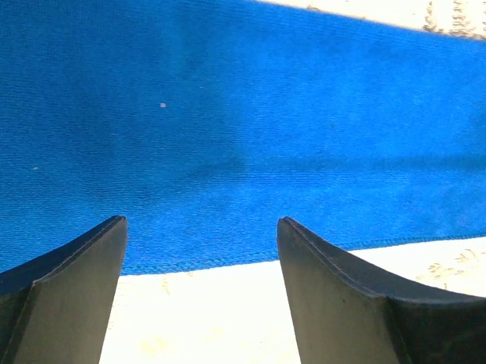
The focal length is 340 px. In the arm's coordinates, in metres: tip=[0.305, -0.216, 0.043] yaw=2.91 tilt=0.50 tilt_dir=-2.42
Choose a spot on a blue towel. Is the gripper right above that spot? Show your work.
Blue towel: at (204, 113)
Where the gripper would land: (182, 186)
Offset right in the picture ≈ 0.011 m
Offset up in the picture ≈ 0.039 m
Picture right, in the arm's axes = (cos(yaw), sin(yaw)) = (cos(2.91), sin(2.91)) = (-0.973, 0.230)
Picture up, in the arm's axes = (-sin(yaw), cos(yaw)) = (-0.230, -0.973)
Move = offset right · picture right + offset up · picture up = 0.011 · (-0.973, 0.230) + 0.039 · (-0.230, -0.973) = (-0.020, -0.035) m
Goal = tip + move = (0.305, -0.216) + (-0.020, -0.035) = (0.285, -0.251) m
Distance to move = √((-0.020)² + (-0.035)²) = 0.040 m
Lined up (within 0.02 m)? 0.040 ≥ 0.02, so no
